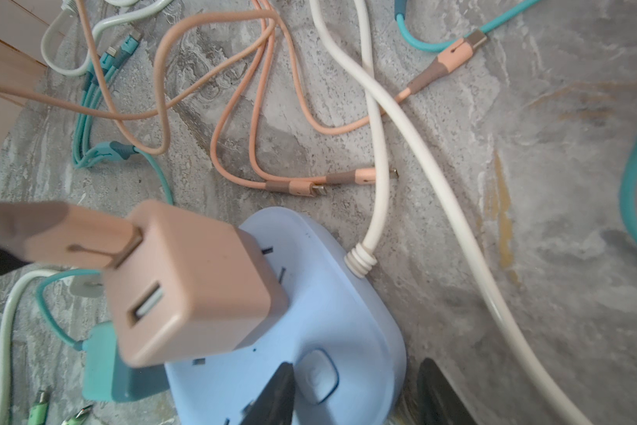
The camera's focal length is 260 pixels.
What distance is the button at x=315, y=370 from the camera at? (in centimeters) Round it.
About 9 centimeters.
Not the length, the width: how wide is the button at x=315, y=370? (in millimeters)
About 16 millimeters.
